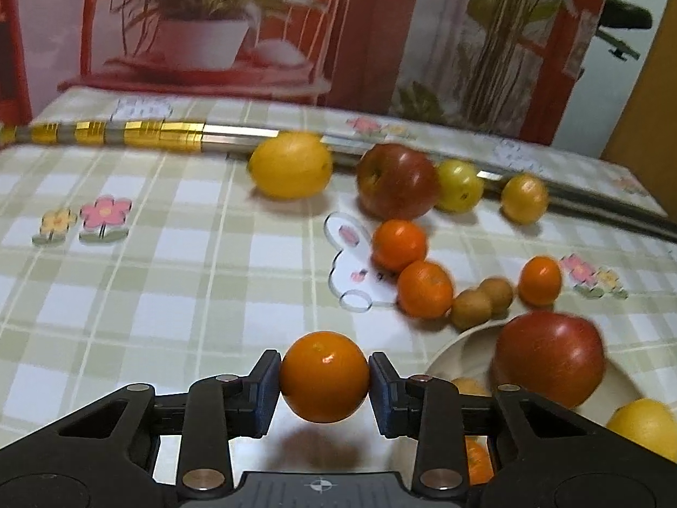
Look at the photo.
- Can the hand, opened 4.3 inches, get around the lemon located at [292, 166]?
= Yes
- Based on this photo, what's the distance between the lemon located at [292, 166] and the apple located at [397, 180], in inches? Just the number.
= 3.0
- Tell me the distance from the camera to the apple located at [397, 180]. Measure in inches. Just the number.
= 11.2
